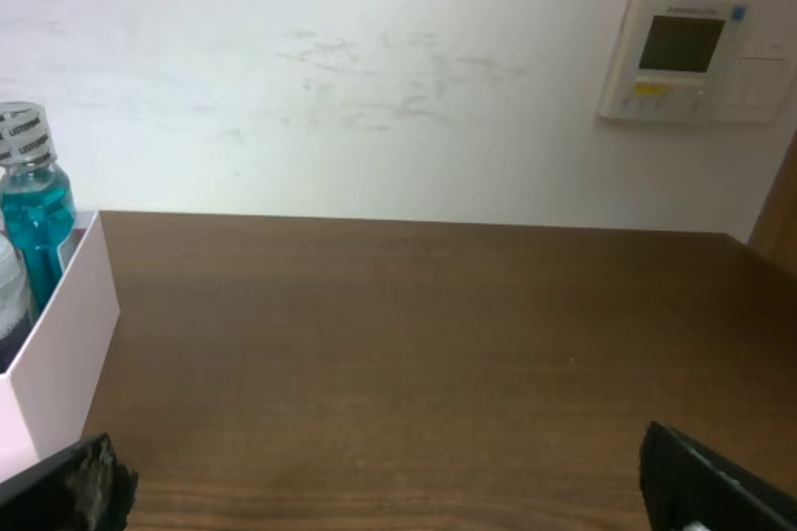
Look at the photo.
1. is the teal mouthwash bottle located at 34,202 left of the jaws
yes
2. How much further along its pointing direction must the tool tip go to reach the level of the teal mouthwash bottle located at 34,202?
21.2 centimeters
